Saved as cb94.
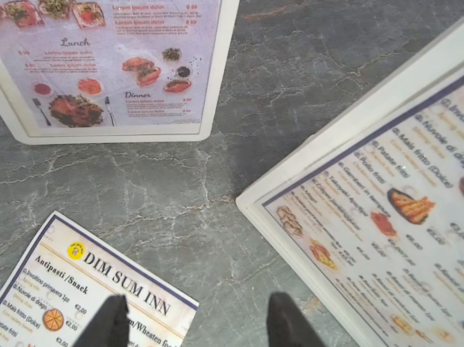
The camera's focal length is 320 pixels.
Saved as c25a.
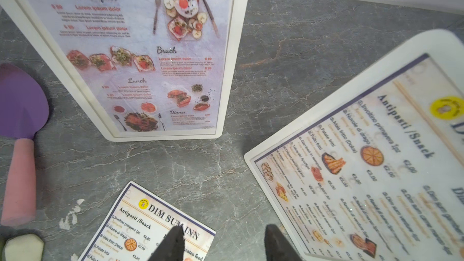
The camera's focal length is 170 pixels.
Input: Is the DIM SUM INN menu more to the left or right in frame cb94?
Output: Left
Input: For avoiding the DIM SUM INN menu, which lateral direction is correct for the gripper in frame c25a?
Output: Right
